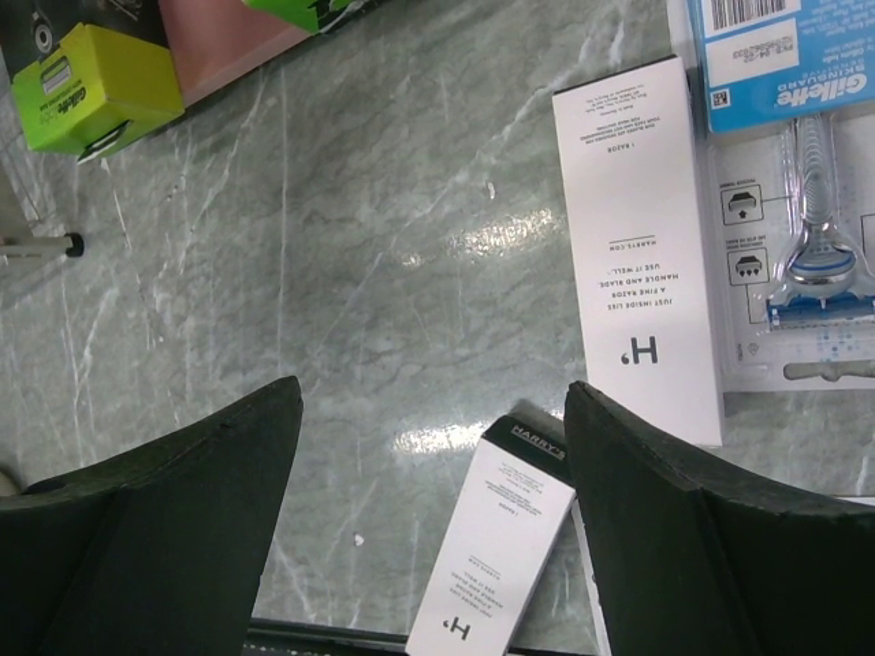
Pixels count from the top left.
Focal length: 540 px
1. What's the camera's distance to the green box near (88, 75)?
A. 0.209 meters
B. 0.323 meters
B.
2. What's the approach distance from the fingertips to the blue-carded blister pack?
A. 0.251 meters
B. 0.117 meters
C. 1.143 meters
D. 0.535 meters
B.
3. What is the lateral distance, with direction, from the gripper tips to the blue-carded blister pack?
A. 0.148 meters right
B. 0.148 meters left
A.
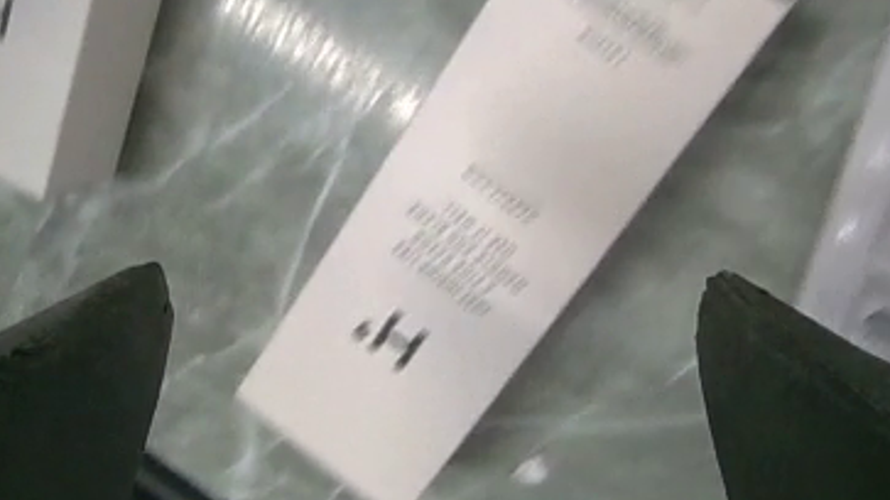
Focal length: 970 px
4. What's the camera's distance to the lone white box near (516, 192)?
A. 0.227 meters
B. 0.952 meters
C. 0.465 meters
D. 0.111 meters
A.
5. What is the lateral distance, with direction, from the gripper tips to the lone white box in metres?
0.018 meters right
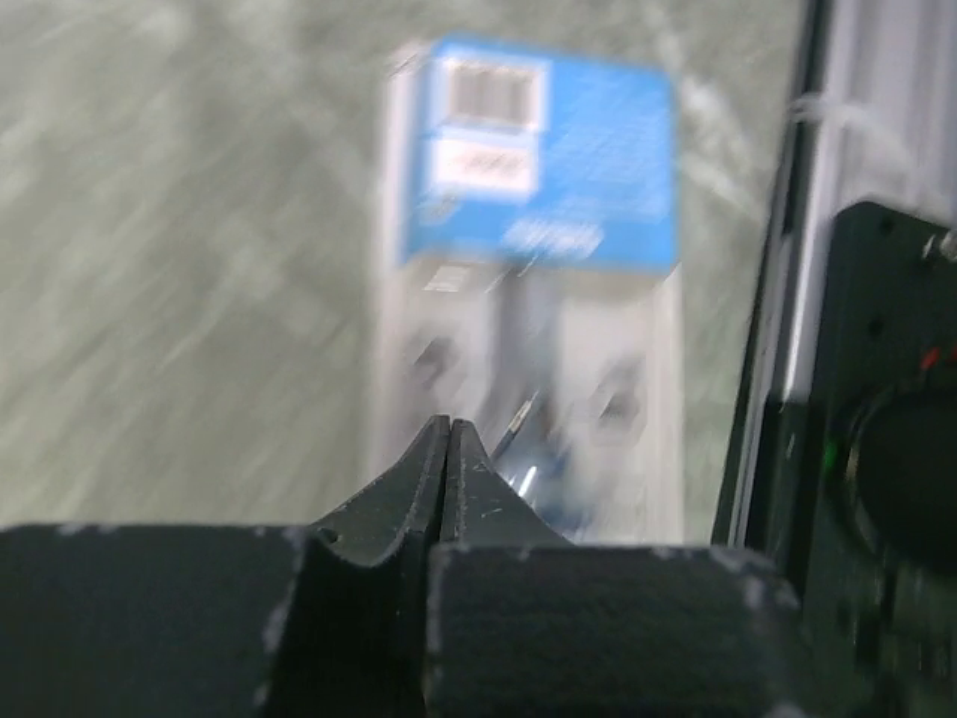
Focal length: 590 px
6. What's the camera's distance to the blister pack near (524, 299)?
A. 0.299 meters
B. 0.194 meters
B.
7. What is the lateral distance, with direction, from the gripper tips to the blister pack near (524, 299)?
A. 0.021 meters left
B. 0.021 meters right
B.
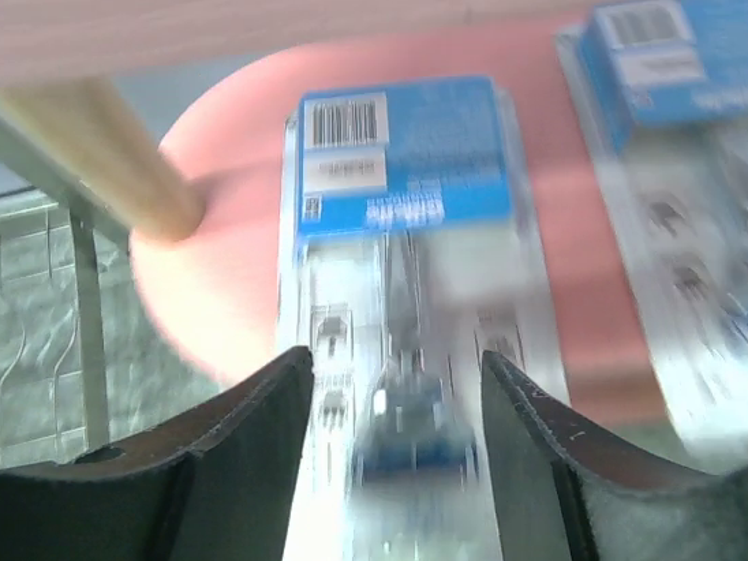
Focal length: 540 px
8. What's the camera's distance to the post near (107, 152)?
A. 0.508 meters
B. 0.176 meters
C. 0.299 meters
B.
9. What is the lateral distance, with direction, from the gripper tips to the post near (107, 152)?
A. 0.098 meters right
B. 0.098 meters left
B.
